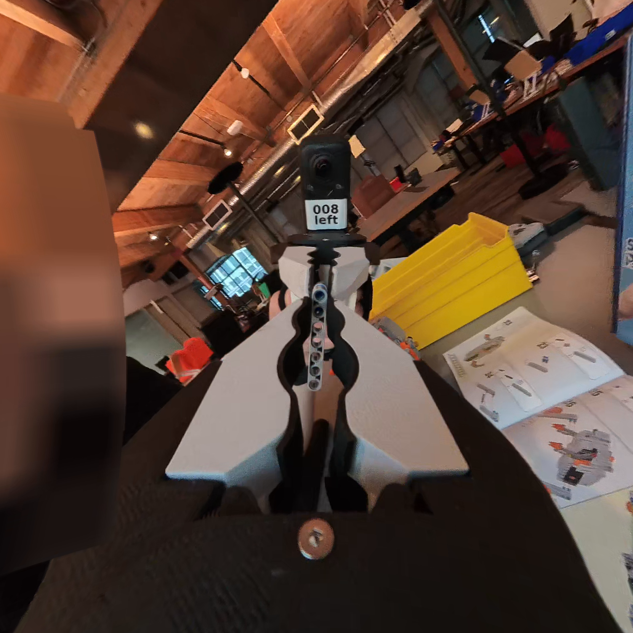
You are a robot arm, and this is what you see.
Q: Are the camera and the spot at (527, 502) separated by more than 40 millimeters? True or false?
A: true
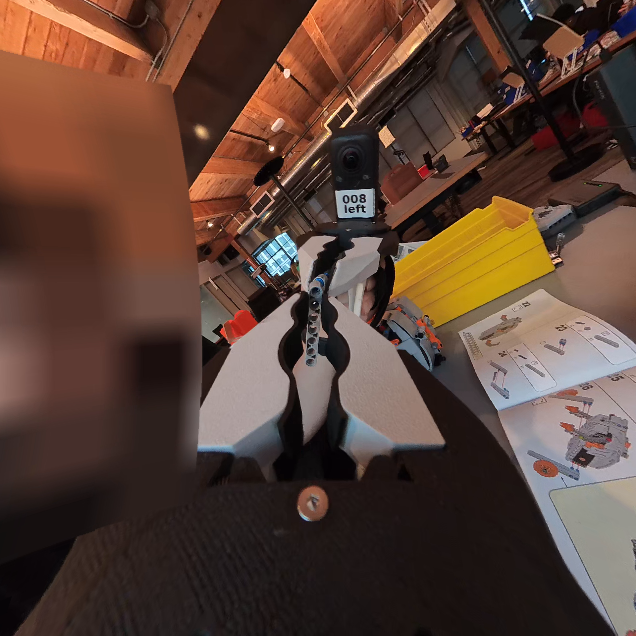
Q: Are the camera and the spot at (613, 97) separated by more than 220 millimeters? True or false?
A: true
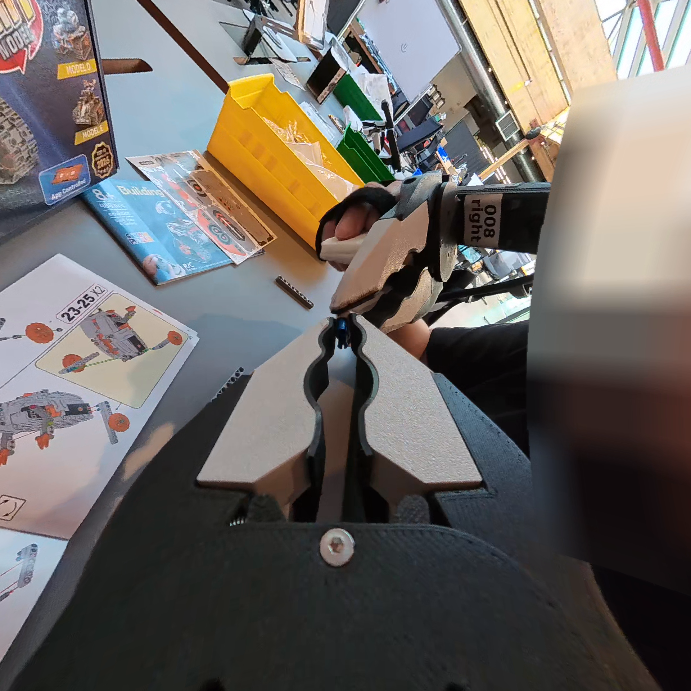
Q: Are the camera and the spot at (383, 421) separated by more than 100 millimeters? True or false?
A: false
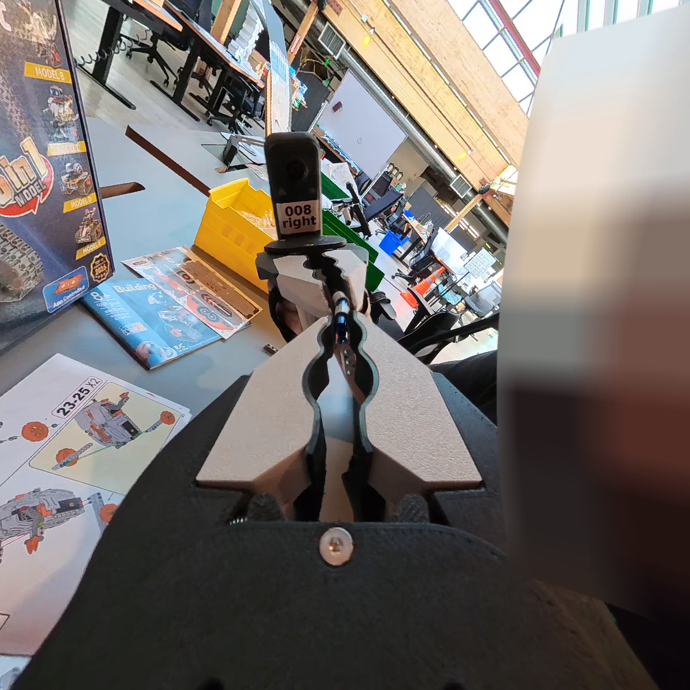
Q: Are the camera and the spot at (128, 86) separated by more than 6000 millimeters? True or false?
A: false
